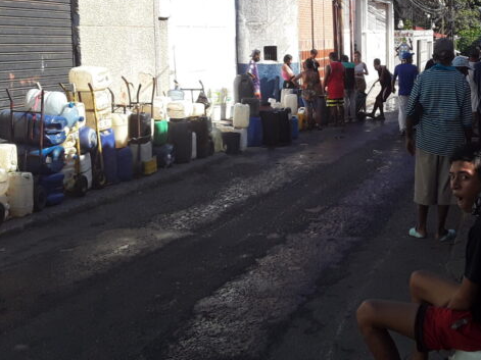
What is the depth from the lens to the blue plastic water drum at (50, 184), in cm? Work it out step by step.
Edge pixels: (36, 184), (64, 181)
Real span across the view ≈ 34.9 cm
Span in pixels = √((64 - 36)² + (184 - 181)²) = 28 px
Focal length ≈ 780 px
Distance = focal length × real span / span in pixels = 780 × 34.9 / 28 = 972.2 cm
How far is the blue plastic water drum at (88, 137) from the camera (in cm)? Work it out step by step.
Edge pixels: (87, 126), (87, 151)
Real span across the view ≈ 34.7 cm
Span in pixels = 151 - 126 = 25 px
Distance = focal length × real span / span in pixels = 780 × 34.7 / 25 = 1082.6 cm
